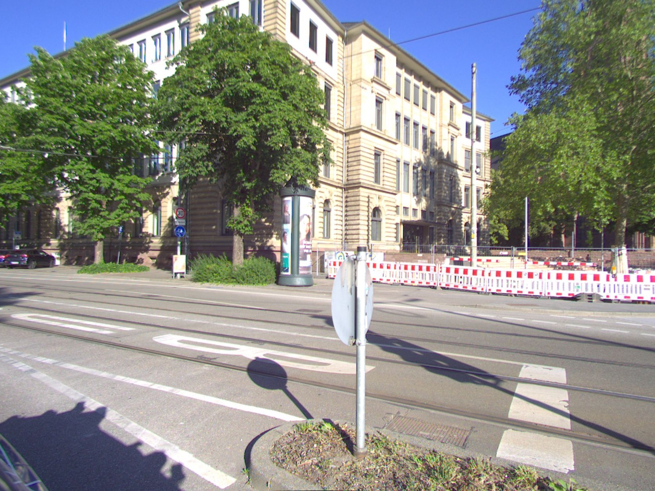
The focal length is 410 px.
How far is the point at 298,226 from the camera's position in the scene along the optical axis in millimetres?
18321

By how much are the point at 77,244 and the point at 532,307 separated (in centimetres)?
3837

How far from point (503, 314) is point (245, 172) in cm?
1366

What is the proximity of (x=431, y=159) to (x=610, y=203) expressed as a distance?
20.7 m

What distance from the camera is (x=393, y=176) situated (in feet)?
120

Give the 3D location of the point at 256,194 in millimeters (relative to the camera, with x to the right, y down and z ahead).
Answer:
(-3331, -2325, 19239)

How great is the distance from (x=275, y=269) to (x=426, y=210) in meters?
26.5

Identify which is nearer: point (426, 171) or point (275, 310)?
point (275, 310)

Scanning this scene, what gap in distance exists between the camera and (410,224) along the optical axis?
40.0 m

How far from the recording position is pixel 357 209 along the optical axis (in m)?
32.7

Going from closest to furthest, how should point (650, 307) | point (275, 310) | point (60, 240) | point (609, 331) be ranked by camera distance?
point (609, 331) → point (275, 310) → point (650, 307) → point (60, 240)

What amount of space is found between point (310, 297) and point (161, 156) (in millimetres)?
22291

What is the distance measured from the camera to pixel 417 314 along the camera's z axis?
1046cm

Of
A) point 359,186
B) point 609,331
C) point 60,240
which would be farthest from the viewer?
point 60,240

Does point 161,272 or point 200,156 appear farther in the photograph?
point 161,272

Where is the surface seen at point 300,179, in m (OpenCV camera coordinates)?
(-1.19, -2.79, 17.77)

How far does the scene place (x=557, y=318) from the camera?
10.3 m

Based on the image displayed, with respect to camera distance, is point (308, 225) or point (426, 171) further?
point (426, 171)

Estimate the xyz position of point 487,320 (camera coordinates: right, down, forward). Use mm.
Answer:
(3759, 1702, 9618)

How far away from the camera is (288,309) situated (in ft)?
35.4

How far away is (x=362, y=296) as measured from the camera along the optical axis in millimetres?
15333

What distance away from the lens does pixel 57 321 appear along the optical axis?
8574 mm

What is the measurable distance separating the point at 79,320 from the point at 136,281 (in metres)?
14.4
